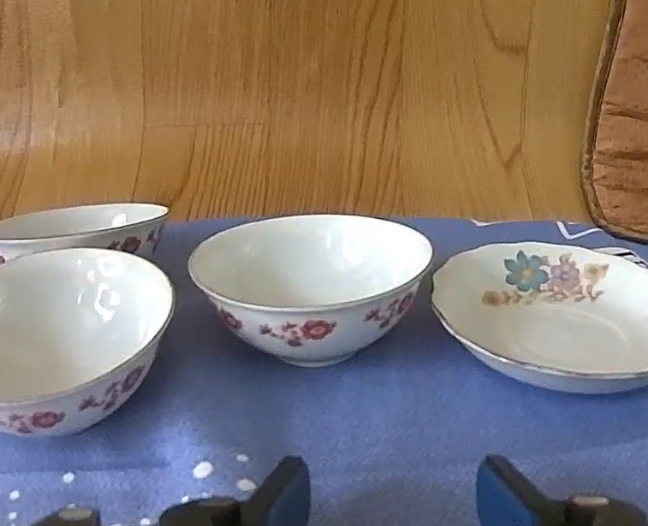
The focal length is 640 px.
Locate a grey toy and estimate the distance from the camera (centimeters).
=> I'd need a view that shows the grey toy, and this one doesn't.
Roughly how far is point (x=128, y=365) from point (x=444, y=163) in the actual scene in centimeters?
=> 30.2 centimeters
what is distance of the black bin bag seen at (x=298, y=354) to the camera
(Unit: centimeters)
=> There isn't a black bin bag in this view.
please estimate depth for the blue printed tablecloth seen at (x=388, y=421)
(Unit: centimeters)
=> 20.7 centimeters
